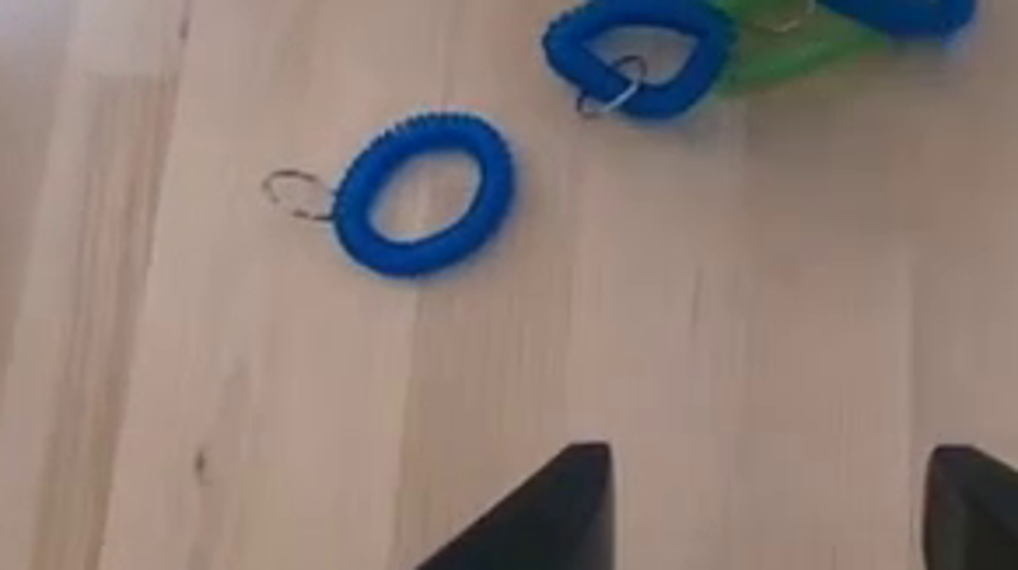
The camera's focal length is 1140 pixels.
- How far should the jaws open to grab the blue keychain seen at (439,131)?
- 5.5 cm
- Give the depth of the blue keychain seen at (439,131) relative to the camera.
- 33.5 cm
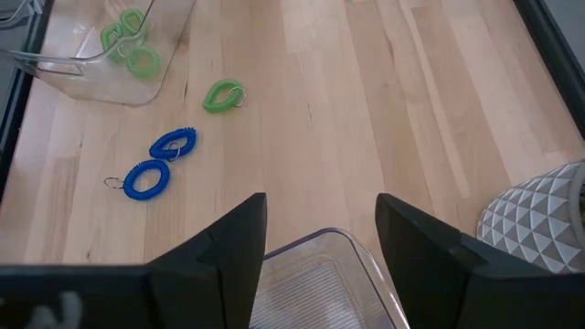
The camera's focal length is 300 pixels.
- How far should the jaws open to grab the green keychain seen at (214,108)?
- 5.5 cm
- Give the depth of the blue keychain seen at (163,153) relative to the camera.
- 36.6 cm
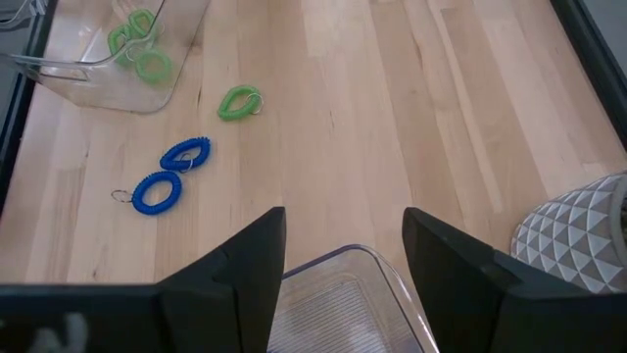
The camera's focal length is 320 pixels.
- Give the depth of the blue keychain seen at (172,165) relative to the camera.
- 36.6 cm
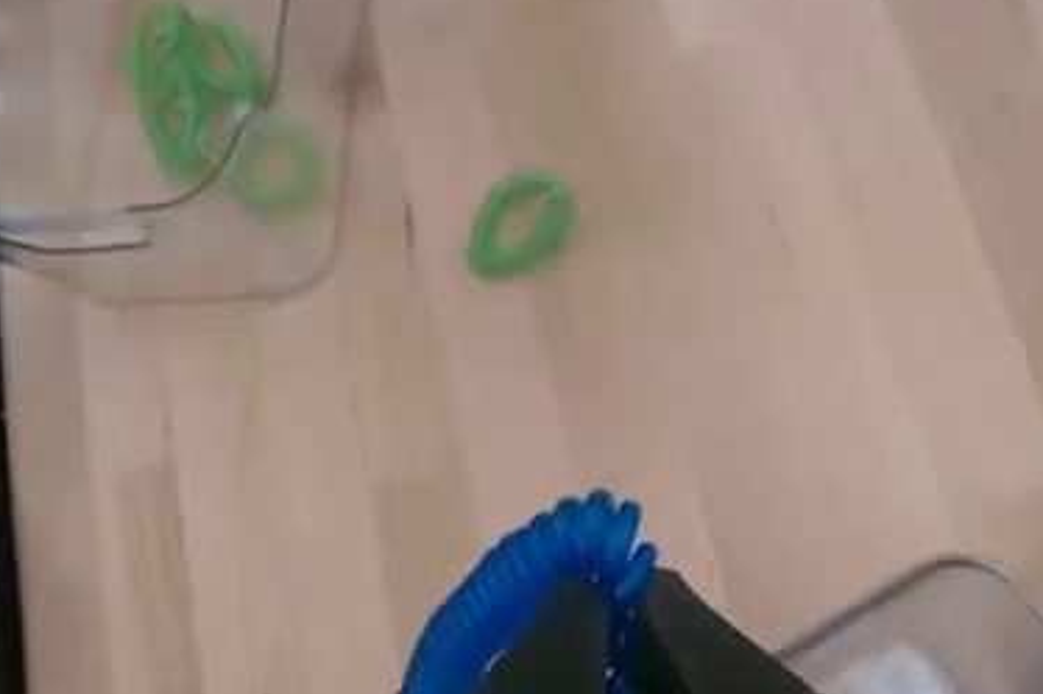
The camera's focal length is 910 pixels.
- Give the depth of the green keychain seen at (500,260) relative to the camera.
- 41.6 cm
